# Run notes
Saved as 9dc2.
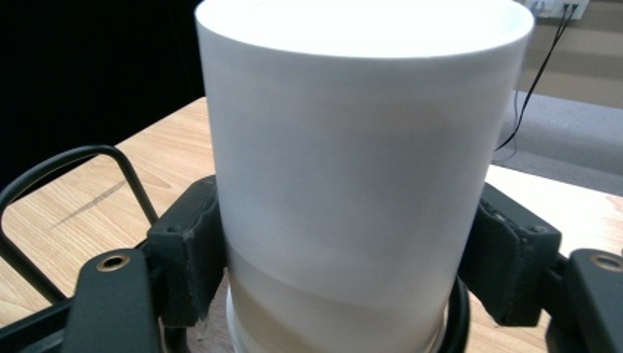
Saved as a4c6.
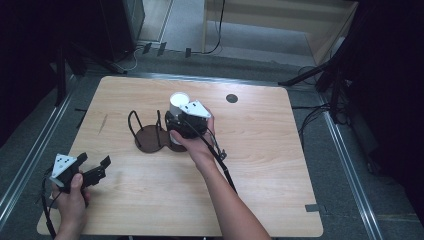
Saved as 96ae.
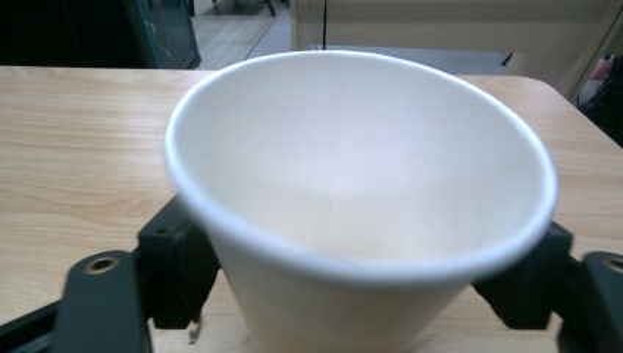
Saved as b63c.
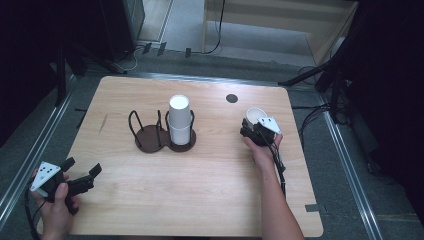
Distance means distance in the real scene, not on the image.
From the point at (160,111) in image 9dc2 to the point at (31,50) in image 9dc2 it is 429 millimetres.
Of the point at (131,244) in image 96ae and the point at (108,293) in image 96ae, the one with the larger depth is the point at (131,244) in image 96ae.
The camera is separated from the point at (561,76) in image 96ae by 1337 millimetres.
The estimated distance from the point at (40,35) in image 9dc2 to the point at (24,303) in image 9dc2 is 871 millimetres.
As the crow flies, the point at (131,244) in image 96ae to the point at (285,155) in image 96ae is 103 millimetres.
